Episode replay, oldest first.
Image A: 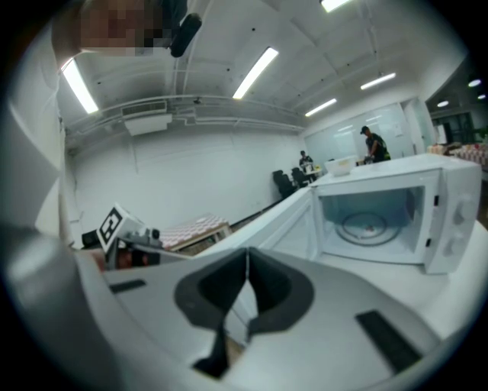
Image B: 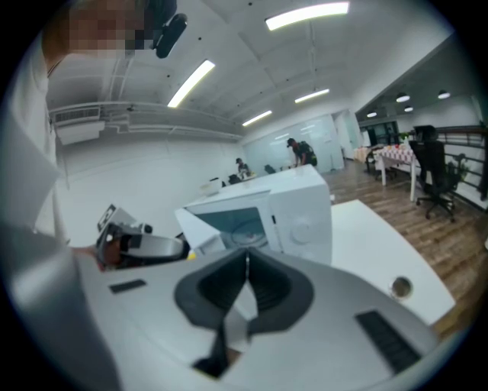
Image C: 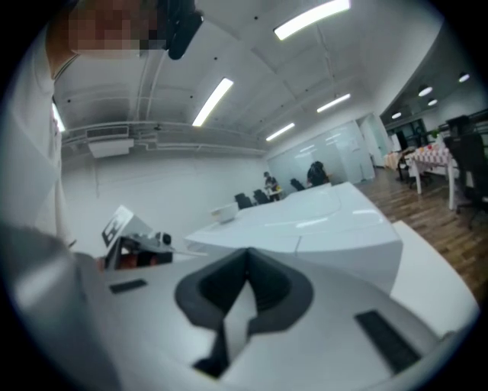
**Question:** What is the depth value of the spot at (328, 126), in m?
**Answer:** approx. 3.68 m

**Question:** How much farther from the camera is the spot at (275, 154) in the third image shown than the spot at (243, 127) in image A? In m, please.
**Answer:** 2.03 m

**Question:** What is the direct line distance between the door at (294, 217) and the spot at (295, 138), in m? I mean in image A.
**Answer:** approx. 5.77 m

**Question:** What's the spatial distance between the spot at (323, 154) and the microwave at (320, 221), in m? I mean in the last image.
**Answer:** approx. 5.24 m

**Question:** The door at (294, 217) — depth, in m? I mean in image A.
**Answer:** approx. 0.25 m

